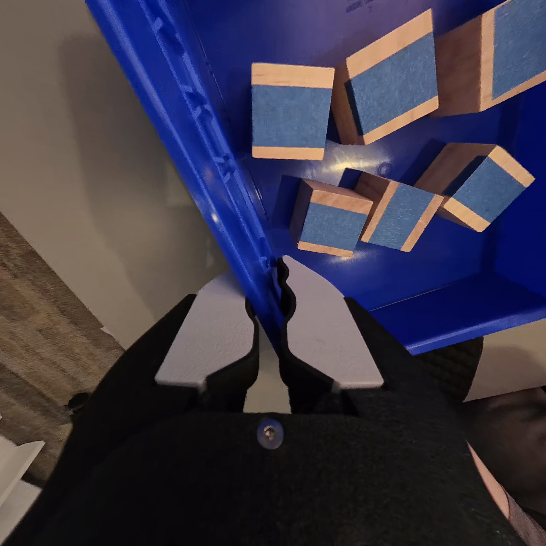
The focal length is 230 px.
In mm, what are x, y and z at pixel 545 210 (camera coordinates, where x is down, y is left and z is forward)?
(-44, -194, 163)

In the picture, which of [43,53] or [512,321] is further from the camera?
[512,321]

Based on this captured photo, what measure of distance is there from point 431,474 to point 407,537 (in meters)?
0.01

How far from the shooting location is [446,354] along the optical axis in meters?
0.25

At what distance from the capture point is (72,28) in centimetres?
12.1

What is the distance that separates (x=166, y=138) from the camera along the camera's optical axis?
70 millimetres

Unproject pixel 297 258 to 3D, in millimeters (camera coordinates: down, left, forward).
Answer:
(-12, -21, 197)

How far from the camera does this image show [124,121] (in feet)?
0.47

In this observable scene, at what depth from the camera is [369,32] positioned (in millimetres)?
129

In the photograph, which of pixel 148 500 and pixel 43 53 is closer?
pixel 148 500

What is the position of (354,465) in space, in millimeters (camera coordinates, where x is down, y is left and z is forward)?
(38, -16, 45)

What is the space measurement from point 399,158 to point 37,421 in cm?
235.1

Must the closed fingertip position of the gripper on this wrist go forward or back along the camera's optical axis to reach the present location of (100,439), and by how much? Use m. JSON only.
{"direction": "back", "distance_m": 0.093}

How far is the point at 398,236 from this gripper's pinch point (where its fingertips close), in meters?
0.09

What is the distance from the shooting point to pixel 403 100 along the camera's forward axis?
0.12 meters

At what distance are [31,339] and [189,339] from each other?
162.3 centimetres

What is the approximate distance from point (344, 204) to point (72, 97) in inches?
6.80

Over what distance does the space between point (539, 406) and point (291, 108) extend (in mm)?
531

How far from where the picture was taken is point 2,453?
154.8 centimetres

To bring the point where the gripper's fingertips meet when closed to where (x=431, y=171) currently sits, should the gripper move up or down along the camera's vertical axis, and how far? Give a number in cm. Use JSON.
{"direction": "up", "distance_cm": 6.5}

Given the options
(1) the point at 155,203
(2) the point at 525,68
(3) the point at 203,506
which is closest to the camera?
(3) the point at 203,506

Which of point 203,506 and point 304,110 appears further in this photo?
point 304,110

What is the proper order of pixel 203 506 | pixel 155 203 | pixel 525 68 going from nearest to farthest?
pixel 203 506 < pixel 525 68 < pixel 155 203

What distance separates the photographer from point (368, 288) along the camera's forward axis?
22.0cm

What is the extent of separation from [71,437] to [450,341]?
243 mm

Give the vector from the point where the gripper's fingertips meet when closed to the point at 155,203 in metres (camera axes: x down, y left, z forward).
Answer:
(-0.043, 0.086, 0.024)

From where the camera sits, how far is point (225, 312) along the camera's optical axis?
3.41 inches
